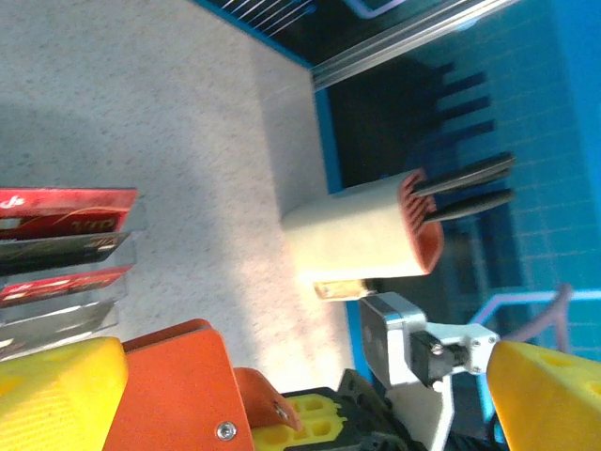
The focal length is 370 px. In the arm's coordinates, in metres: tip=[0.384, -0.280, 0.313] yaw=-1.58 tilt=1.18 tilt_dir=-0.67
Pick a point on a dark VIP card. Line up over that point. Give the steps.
Dark VIP card: pixel (28, 256)
Spot straight below the gripper: left of the picture
Offset right in the picture ≈ 0.001 m
Offset up in the picture ≈ 0.061 m
Picture right, in the arm's axes = (cos(yaw), sin(yaw)) = (cos(-1.58), sin(-1.58)) = (-0.009, -1.000)
Picture up, in the arm's axes = (-sin(yaw), cos(yaw)) = (1.000, -0.009)
Move = offset right * picture right + offset up * picture up = 0.001 * (-0.009, -1.000) + 0.061 * (1.000, -0.009) = (0.061, -0.002) m
Goal = tip + move = (0.384, -0.280) + (0.061, -0.002) = (0.445, -0.282) m
Length of the move = sqrt(0.061^2 + (-0.002)^2) = 0.061 m
Already lined up (within 0.02 m)? 0.061 >= 0.02, so no
